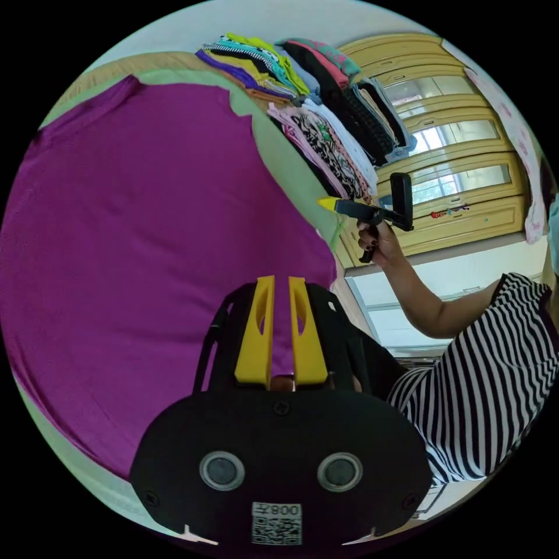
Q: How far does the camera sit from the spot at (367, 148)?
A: Approximately 0.54 m.
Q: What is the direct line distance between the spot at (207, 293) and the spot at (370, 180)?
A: My estimate is 0.52 m.
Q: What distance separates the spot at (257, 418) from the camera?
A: It's 0.04 m away.
